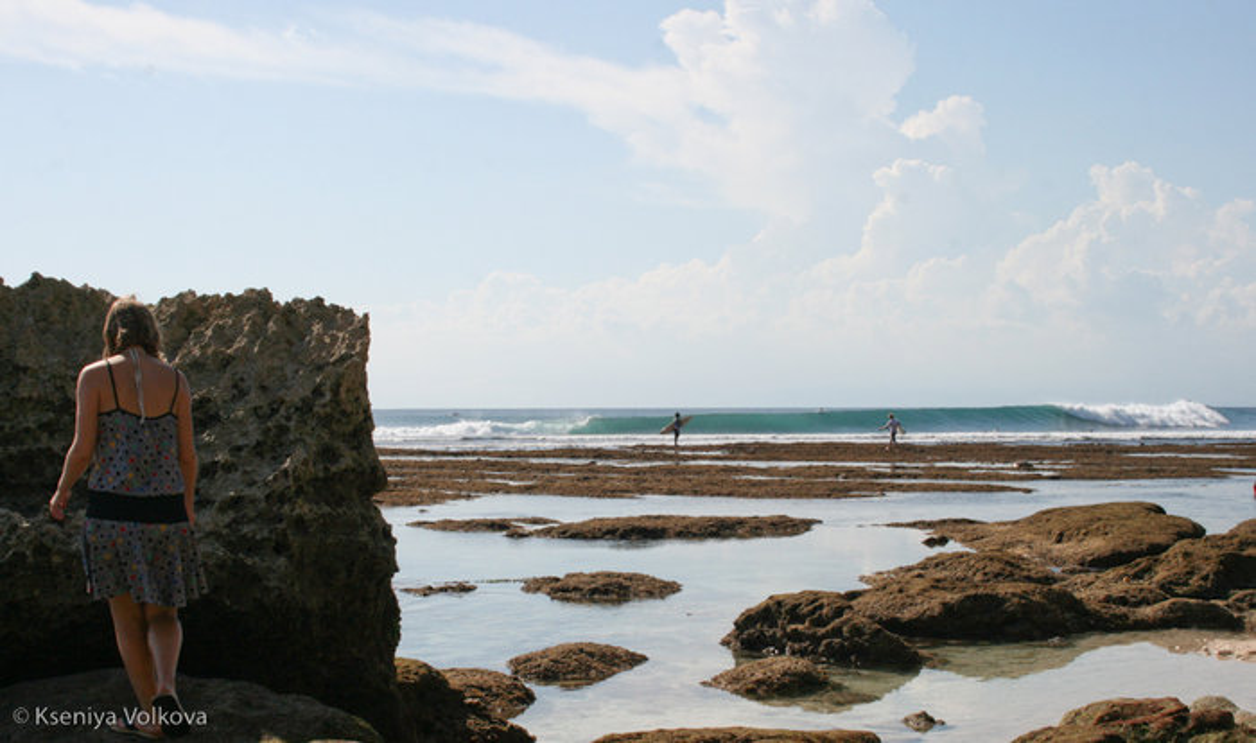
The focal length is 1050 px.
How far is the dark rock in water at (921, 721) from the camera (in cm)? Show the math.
Edge pixels: (901, 720), (946, 724)
Actual size ≈ 27.5 cm
Apparent size = √((946 - 901)² + (724 - 720)²) = 45 px
Distance from the camera = focal length · actual size / apparent size = 1050 · 27.5 / 45 = 641.7 cm
